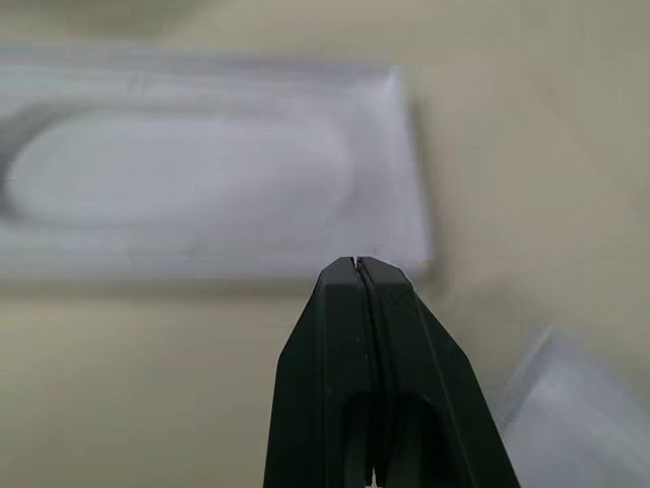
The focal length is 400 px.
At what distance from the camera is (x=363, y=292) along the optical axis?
7.5 centimetres

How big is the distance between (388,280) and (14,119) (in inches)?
7.42

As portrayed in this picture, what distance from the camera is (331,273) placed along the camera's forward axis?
0.082 m

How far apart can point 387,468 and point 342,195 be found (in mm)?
125

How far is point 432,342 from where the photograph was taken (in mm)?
65

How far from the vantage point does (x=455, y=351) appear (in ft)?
0.212

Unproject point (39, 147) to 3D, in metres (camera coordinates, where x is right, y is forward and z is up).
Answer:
(-0.121, 0.171, 0.041)

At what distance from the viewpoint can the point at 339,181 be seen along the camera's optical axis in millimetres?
178

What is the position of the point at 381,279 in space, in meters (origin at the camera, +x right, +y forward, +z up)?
(0.012, 0.077, -0.007)

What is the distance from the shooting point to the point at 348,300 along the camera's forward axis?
2.84 inches

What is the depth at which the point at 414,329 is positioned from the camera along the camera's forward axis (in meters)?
0.066

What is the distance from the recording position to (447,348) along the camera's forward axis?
6.5 cm

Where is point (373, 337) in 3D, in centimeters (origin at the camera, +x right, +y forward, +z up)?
(0.9, 6.6, -1.5)

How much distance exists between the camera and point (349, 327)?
0.066m

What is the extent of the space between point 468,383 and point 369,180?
0.423 feet
